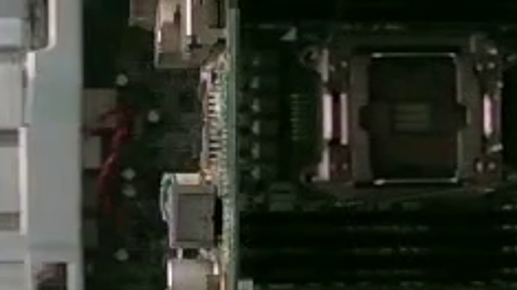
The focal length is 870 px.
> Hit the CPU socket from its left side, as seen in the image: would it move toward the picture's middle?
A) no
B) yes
A) no
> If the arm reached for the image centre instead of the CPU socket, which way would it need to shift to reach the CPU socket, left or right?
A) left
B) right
B) right
